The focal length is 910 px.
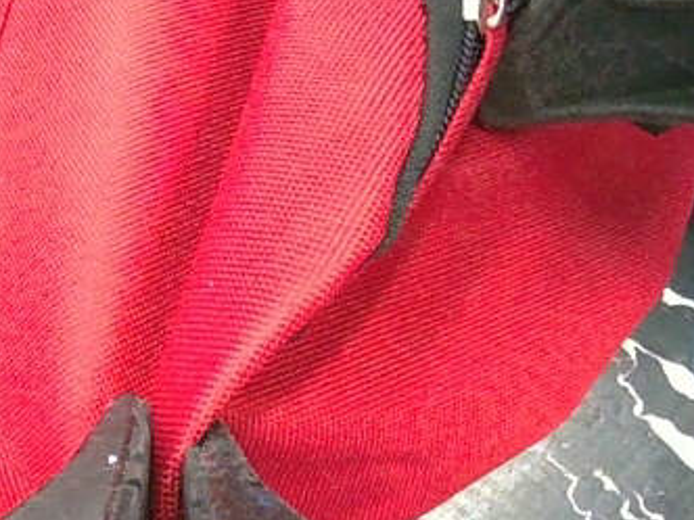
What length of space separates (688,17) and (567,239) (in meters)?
0.053

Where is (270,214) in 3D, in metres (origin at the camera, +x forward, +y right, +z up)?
(0.140, -0.012, 0.007)

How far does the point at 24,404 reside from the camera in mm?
167

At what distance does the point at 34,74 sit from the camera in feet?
0.609

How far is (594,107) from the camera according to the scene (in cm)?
17.5

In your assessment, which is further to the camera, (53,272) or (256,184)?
(53,272)

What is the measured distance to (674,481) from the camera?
0.270 m

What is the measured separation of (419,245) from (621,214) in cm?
5.7

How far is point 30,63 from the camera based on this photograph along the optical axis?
0.186 meters

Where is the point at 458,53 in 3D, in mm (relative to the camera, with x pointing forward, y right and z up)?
(156, 17, 34)

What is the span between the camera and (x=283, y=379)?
0.155 metres

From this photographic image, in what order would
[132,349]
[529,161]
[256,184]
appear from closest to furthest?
1. [256,184]
2. [132,349]
3. [529,161]

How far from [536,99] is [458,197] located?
22 mm

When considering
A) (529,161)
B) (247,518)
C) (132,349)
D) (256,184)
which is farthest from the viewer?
(529,161)

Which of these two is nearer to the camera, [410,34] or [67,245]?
[410,34]

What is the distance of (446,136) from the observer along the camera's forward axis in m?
0.153

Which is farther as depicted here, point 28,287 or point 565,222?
point 565,222

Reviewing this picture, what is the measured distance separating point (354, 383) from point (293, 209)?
0.137ft

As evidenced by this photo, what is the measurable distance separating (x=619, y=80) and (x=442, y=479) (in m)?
0.082

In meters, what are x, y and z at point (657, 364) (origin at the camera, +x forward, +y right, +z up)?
(0.276, 0.087, -0.030)

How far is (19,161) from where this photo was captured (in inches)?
7.15

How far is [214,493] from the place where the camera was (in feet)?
0.325
